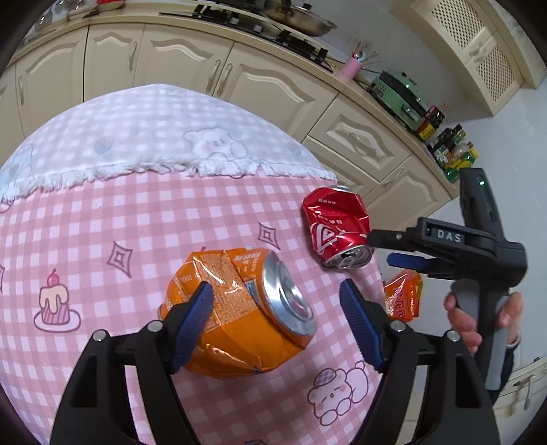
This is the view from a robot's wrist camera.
Looking through the camera, the spot at (134, 157) is about 0.18 m away.
In this image, the depth of the spot at (251, 366) is roughly 0.09 m.
In this image, the depth of the spot at (273, 197) is roughly 0.25 m.
The range from the camera to the spot at (105, 183) is 0.16 m.
From the spot at (251, 366) to the spot at (172, 107) it is 0.33 m.
